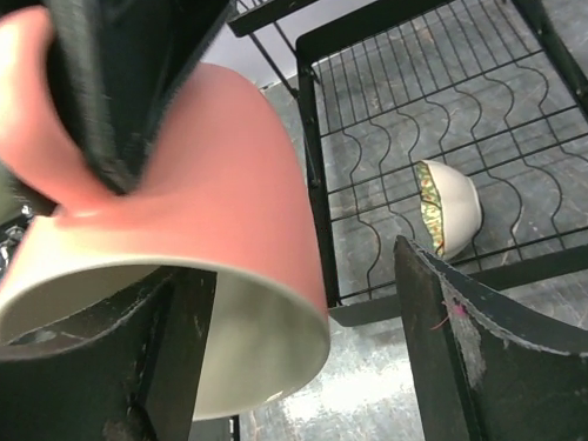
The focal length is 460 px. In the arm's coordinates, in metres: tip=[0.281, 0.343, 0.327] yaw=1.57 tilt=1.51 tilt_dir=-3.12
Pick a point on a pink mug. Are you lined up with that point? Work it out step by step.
Pink mug: pixel (218, 202)
Going straight down, the gripper lands at: (305, 249)
Offset right in the picture ≈ 0.001 m
Offset up in the picture ≈ -0.014 m (as if seen from straight overhead; perspective puts the point's pixel above the landing spot)
Picture right, in the arm's axes = (cos(yaw), sin(yaw)) = (cos(1.57), sin(1.57)) = (0.001, 1.000)
Picture up, in the arm's axes = (-sin(yaw), cos(yaw)) = (-1.000, 0.001)
Move = offset right · picture right + offset up · picture up = 0.001 · (0.001, 1.000) + (-0.014) · (-1.000, 0.001) = (0.014, 0.001) m
Goal = tip + move = (0.281, 0.343) + (0.014, 0.001) = (0.295, 0.344) m
Distance to move = √(0.014² + 0.001²) = 0.014 m
Lined up (within 0.02 m)? 0.014 < 0.02, so yes
